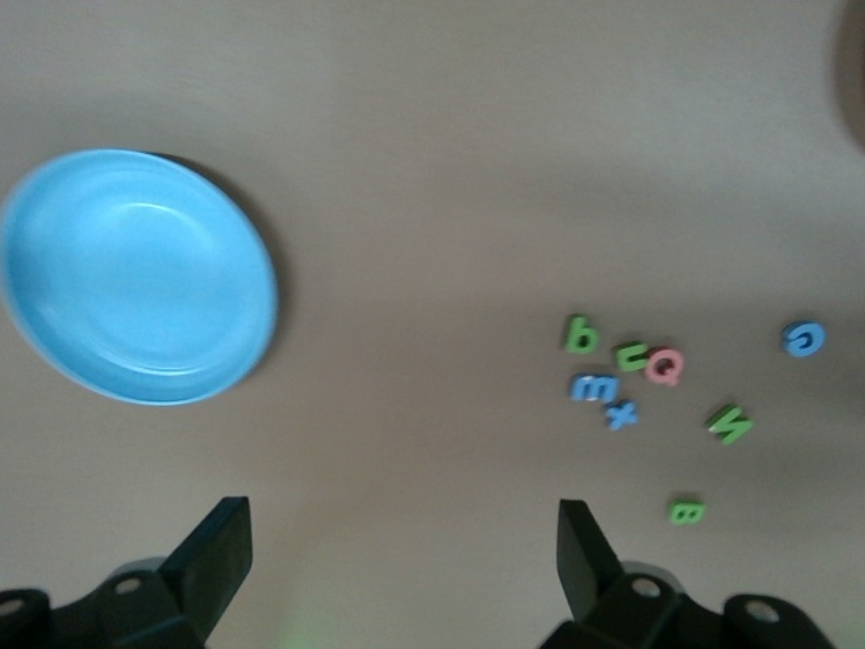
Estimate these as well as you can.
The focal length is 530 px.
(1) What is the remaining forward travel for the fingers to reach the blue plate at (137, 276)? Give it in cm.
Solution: about 25.1 cm
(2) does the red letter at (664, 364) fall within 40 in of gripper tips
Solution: yes
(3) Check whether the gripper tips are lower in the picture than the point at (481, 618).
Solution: no
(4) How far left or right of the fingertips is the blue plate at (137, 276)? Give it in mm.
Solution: left by 225 mm
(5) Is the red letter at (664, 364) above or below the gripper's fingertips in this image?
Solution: above
